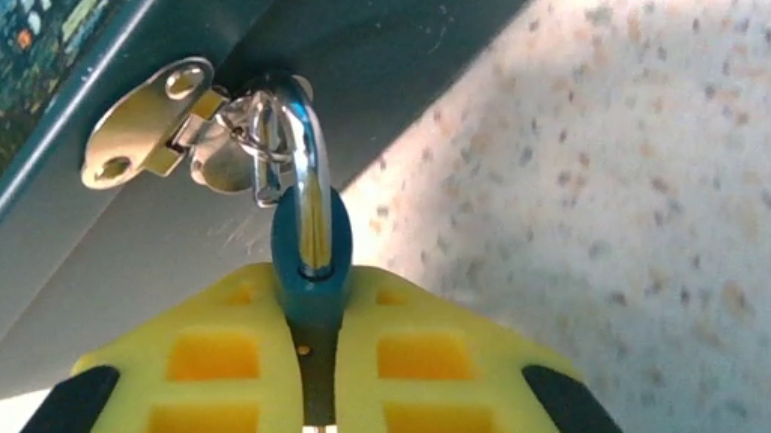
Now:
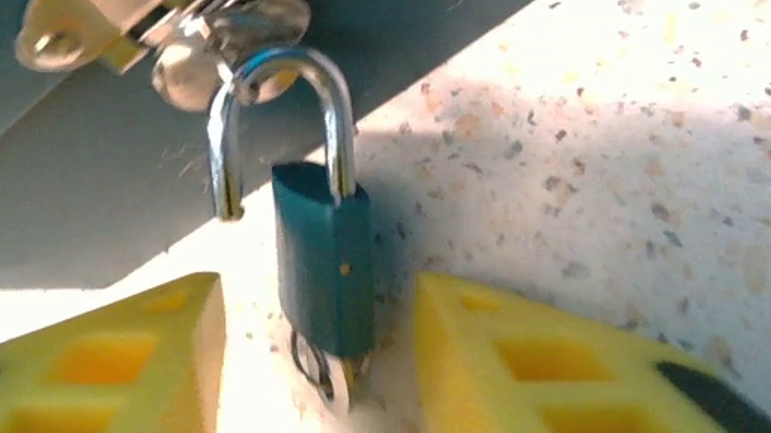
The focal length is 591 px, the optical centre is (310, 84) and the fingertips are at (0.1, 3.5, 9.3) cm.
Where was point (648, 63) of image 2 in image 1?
[622, 62]
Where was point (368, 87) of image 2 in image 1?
[373, 133]
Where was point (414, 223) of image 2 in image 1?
[451, 235]
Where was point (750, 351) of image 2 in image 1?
[758, 289]
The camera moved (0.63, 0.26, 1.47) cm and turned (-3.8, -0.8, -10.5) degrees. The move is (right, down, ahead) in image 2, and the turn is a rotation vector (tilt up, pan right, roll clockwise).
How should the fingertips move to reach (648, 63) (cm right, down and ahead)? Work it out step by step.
Same point in image 1: (622, 62)
Lens distortion: small
Corrected for the turn = (622, 62) rotated by (3.8, 0.8, 10.5) degrees = (635, 81)
Disparity in y = 81 - 63 = 18 px
Pixels from centre = 81 - 84 = -3 px
Depth = (focal length * move down - pixels from centre * move ahead) / disparity = (591 * 0.26 - (-3) * 1.47) / 18 = (153.66 - (-4.41)) / 18 = 158.07 / 18 = 8.8 cm
Right of the camera = (x - centre x) * depth / focal length = (648 - 310) * 8.8 / 591 = 5.0 cm
Down from the camera = (y - centre y) * depth / focal length = (63 - 84) * 8.8 / 591 = -0.3 cm
Offset = (right, down, depth) - fingertips = (5.0, -0.3, 8.8) - (0.1, 3.5, 9.3) = (4.9, -3.8, -0.5) cm
Between the fingers? no
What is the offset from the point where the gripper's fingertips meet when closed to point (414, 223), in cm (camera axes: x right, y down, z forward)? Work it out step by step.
Same point in image 1: (451, 235)
Lens distortion: small, but the point shifts too little to triangulate reliably
Depth by eye ≈ 10.3 cm
Right of the camera = (x - centre x) * depth / focal length = (414 - 310) * 10.3 / 591 = 1.8 cm
Down from the camera = (y - centre y) * depth / focal length = (223 - 84) * 10.3 / 591 = 2.4 cm
Offset = (right, down, depth) - fingertips = (1.8, 2.4, 10.3) - (0.1, 3.5, 9.3) = (1.7, -1.1, 1.0) cm
Between the fingers? maybe
